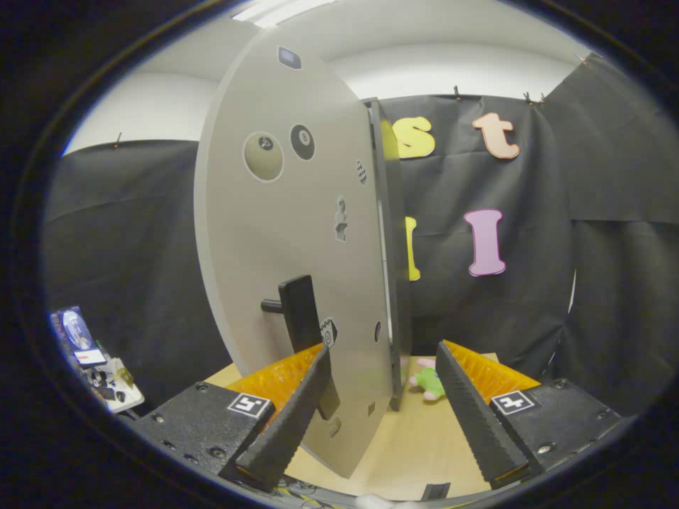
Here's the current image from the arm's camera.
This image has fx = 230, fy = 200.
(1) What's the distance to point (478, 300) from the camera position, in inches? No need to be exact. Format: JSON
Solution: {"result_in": 50}
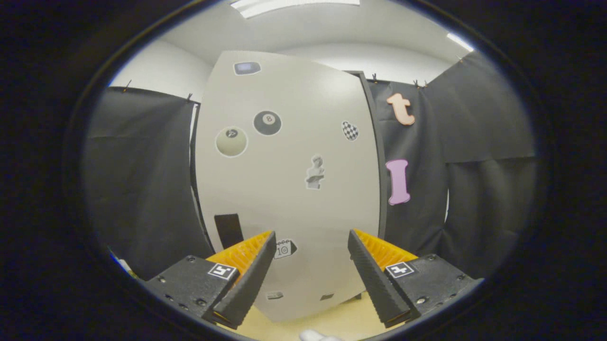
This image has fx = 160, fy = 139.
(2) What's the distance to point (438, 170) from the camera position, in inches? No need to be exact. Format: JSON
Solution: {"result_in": 28}
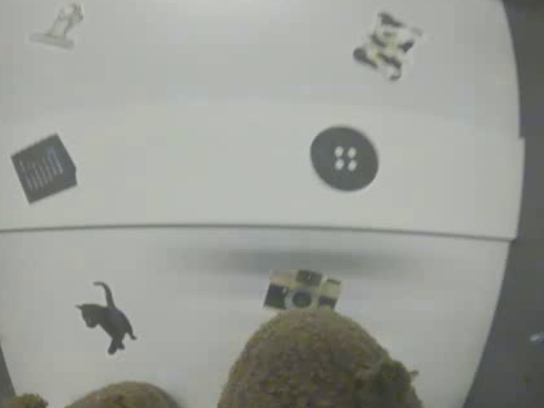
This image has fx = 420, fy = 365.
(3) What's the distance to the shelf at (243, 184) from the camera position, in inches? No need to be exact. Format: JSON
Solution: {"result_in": 10}
